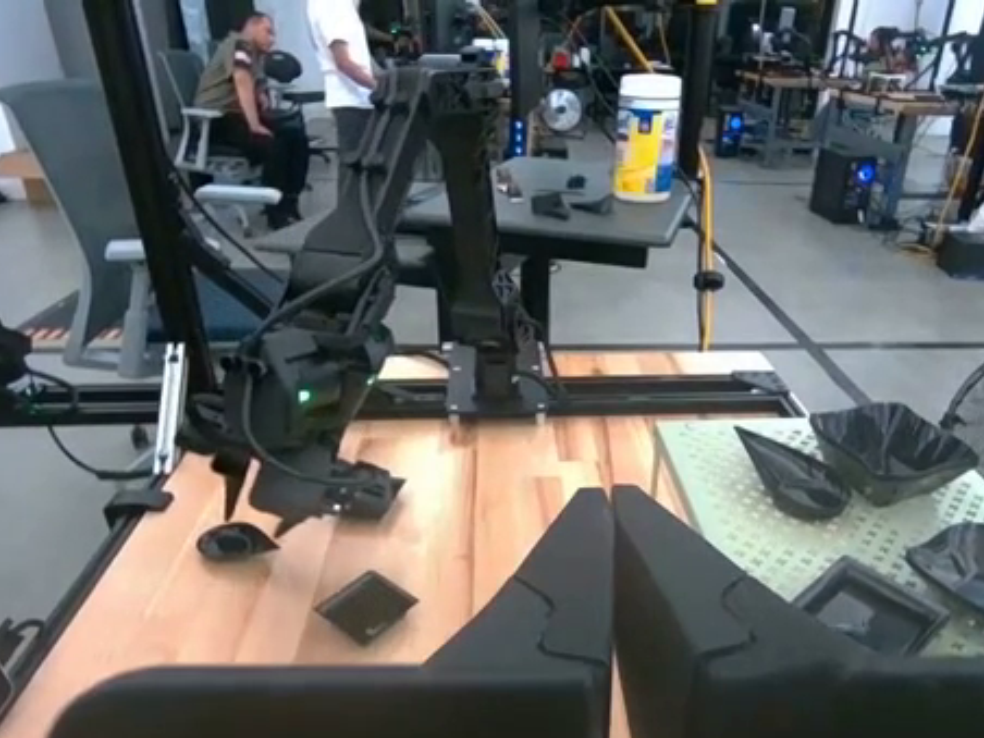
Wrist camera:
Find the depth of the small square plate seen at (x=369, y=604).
Its depth is about 57.9 centimeters.

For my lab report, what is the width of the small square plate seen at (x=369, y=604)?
About 5.8 centimeters across.

